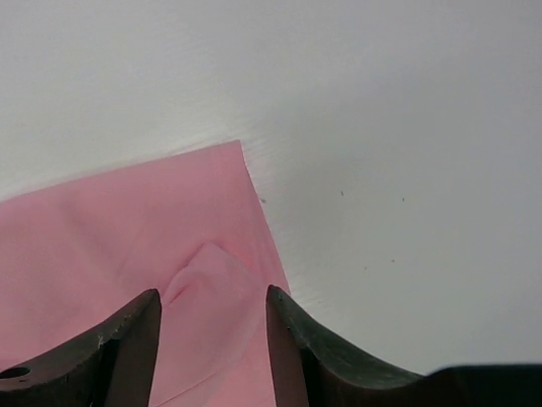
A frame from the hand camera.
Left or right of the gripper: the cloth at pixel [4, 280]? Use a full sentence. To center on the cloth, the arm must translate left.
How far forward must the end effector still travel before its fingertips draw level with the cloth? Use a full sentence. For the fingertips to be even with the cloth, the arm must advance 3.4 cm.
